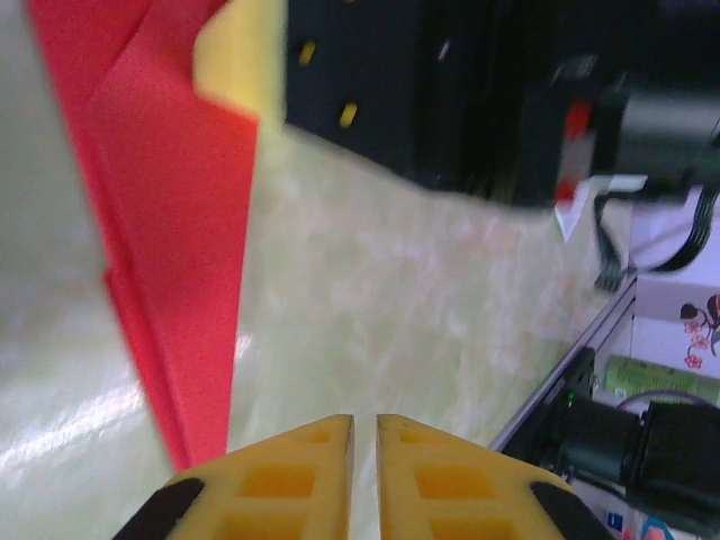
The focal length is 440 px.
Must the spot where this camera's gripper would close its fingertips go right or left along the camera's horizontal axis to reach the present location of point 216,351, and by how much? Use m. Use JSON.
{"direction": "left", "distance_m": 0.048}

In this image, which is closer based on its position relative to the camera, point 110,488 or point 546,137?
point 546,137

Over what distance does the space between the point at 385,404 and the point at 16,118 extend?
17.9cm

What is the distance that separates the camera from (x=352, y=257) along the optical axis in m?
0.186

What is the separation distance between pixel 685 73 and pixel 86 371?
0.533ft

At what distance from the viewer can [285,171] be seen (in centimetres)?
15.5

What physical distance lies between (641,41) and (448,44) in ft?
0.133

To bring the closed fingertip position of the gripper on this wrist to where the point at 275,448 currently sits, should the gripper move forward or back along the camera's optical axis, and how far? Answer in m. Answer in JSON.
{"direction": "back", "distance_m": 0.022}

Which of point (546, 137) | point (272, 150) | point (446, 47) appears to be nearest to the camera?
point (546, 137)

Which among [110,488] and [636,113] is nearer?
[636,113]

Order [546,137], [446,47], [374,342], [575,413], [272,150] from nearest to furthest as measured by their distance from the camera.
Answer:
[546,137] < [446,47] < [272,150] < [374,342] < [575,413]

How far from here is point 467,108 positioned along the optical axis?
108mm

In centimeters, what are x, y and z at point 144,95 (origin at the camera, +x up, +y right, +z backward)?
(4.7, -5.8, -11.7)

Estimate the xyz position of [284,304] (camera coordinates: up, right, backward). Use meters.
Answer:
(-0.013, -0.028, -0.162)

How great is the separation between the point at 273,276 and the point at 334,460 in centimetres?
9.5

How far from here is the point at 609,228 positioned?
479 mm

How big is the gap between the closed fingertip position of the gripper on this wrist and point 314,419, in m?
0.094

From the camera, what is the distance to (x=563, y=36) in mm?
77

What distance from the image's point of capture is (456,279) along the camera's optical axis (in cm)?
25.0

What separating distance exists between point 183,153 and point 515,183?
0.305 ft

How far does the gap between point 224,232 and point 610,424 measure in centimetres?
35.8

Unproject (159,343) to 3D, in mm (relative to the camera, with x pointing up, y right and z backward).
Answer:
(-22, -59, -129)

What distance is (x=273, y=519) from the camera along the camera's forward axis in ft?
0.189

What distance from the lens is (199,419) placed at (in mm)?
142

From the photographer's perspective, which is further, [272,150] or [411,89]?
[272,150]

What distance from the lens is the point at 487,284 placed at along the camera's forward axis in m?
0.281

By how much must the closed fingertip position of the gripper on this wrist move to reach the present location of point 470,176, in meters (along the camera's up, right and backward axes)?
(0.053, 0.027, -0.016)
